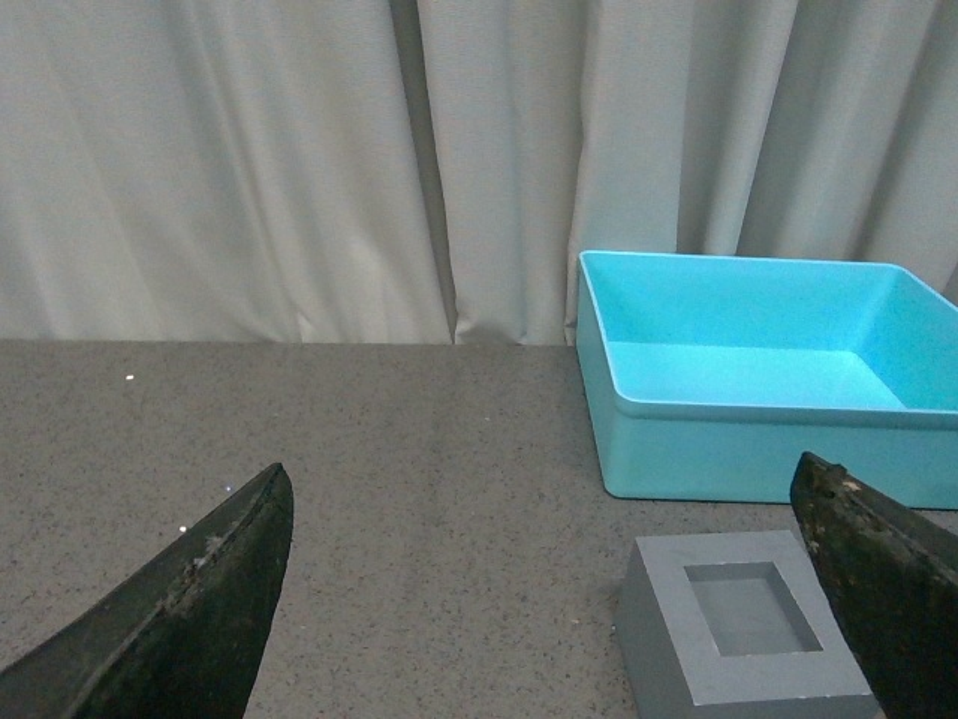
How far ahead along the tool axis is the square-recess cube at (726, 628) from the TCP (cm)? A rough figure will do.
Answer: 11 cm
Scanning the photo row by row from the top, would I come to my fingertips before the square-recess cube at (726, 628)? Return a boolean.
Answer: true
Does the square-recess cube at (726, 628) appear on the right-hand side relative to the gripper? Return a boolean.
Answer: true
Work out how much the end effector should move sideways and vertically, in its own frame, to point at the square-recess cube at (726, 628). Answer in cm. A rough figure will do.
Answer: 11 cm right / 19 cm down
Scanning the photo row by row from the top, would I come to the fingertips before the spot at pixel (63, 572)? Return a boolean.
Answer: true
